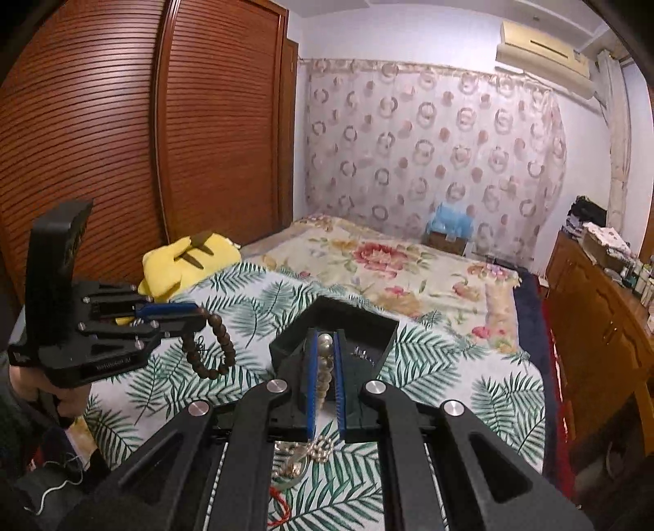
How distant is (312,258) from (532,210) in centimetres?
177.0

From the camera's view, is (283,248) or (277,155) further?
(277,155)

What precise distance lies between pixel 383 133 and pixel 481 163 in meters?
0.843

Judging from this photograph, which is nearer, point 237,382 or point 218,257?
point 237,382

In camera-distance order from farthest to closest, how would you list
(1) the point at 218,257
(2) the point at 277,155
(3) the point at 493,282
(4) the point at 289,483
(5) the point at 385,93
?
(5) the point at 385,93 > (2) the point at 277,155 > (3) the point at 493,282 > (1) the point at 218,257 > (4) the point at 289,483

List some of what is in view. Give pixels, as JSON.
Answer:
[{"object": "white pearl necklace", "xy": [322, 367]}, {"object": "red cord bracelet", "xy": [284, 505]}]

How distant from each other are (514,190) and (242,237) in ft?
6.504

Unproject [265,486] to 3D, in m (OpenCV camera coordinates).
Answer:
(-0.016, 0.055, 0.047)

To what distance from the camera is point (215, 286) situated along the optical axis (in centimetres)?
49.5

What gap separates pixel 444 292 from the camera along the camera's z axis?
100.9cm

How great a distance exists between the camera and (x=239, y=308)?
1.443 feet

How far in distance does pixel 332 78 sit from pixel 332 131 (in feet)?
1.763

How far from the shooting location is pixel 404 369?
0.332 metres

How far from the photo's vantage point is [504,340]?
736 mm

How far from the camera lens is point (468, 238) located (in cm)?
174.2

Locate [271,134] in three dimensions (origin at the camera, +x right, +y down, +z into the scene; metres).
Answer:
(-0.298, -0.776, 1.206)

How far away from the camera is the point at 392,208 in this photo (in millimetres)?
2083

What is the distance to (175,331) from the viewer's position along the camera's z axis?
0.561 ft
